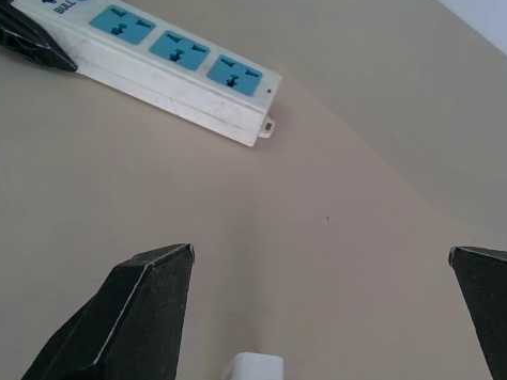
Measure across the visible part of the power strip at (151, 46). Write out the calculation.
True size ≈ 5.8 cm
Edges: (129, 94), (163, 20)
Size in the image = sqrt((163 - 129)^2 + (94 - 20)^2) = 81 px
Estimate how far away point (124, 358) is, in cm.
6.3
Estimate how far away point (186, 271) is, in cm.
10.0
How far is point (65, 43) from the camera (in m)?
0.27
